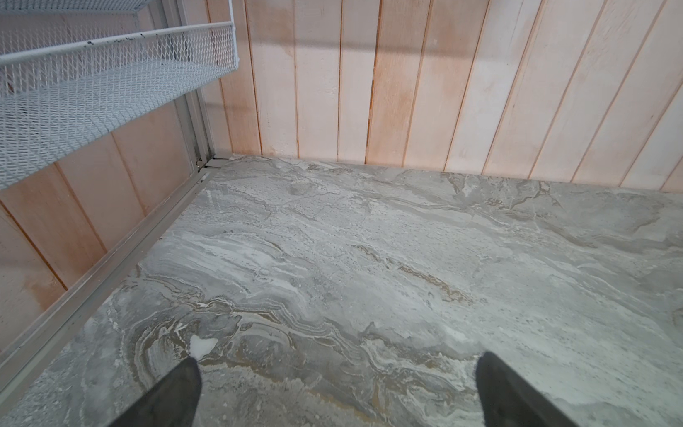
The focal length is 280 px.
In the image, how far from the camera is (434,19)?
376 millimetres

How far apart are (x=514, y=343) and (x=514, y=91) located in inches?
13.64

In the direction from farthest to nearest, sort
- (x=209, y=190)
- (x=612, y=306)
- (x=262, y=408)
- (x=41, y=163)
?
(x=209, y=190) > (x=612, y=306) > (x=262, y=408) > (x=41, y=163)

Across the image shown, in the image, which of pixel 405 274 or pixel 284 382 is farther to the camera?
pixel 405 274

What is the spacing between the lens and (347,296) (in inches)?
9.98

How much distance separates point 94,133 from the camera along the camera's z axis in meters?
0.17

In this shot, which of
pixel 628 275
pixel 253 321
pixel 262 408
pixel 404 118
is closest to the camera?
pixel 262 408

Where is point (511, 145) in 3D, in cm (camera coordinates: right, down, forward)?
(27.6, -10.3, 45.4)

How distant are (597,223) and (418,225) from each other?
231mm

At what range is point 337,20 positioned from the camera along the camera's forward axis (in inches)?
15.20

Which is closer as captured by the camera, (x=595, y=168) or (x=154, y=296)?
(x=154, y=296)

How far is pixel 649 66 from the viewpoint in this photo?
0.38 m

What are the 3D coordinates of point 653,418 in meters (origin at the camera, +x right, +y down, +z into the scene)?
(0.211, 0.129, 0.191)

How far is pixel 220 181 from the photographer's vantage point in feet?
1.29

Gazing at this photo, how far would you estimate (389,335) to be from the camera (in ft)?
0.75

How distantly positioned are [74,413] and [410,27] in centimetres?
49.3

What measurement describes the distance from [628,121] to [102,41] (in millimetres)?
625

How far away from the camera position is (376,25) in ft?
1.26

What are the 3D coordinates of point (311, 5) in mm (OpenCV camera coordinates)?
(-42, -268, 379)

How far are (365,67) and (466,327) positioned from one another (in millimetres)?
350

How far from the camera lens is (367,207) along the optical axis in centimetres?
35.8

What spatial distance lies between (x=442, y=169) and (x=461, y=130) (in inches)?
2.63

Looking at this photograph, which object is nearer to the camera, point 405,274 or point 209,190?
point 405,274
